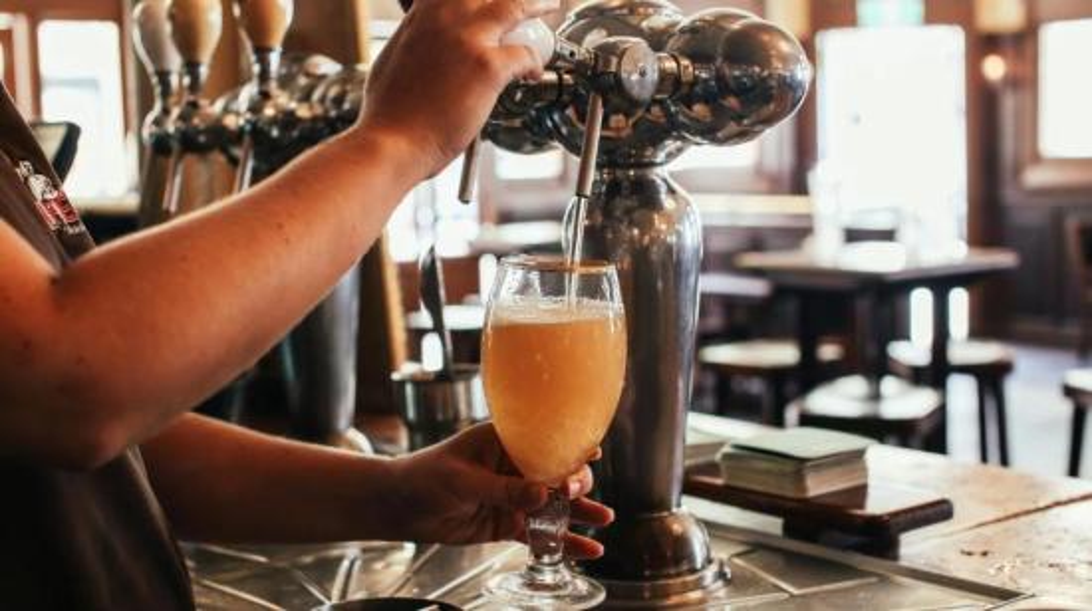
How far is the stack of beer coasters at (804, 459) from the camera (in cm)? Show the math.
Opposite edges: (718, 463), (867, 463)
Physical span: about 14.5 cm
Span in the image = 867 - 718 = 149 px
Focal length: about 1470 px
Depth = focal length * physical span / span in the image = 1470 * 14.5 / 149 = 143.1 cm
